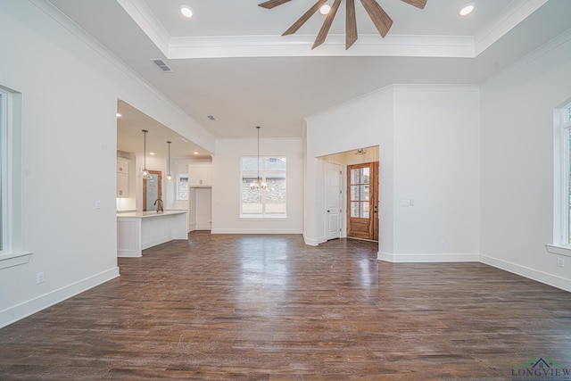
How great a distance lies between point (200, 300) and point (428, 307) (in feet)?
8.98

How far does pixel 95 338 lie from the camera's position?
205cm

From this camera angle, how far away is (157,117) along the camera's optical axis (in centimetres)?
470

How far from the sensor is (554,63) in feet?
10.6

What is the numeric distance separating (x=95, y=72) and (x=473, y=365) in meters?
5.34

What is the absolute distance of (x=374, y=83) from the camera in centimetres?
439

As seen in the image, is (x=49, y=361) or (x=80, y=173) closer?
(x=49, y=361)

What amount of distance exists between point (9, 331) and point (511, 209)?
6.71 m

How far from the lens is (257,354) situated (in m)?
1.85

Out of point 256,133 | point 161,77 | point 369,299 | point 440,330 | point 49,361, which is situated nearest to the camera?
point 49,361

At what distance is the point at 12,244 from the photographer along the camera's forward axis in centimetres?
235

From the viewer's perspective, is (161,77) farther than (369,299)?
Yes

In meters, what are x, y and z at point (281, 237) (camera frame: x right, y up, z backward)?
(-0.13, -1.52, -7.25)

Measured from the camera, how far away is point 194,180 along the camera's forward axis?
8805 millimetres

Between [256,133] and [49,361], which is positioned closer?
[49,361]

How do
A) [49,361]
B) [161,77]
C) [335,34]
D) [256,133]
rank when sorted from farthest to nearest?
[256,133] > [161,77] > [335,34] > [49,361]

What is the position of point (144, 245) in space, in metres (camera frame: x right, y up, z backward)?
(-3.47, -1.37, -5.59)

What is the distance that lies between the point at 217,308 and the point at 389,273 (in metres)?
2.82

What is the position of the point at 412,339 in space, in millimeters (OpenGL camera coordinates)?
(1146, -1343, -2039)

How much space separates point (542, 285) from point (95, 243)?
21.1ft

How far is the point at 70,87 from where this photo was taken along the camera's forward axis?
9.46 ft

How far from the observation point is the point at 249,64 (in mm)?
3674

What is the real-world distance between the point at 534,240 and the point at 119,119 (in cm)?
776
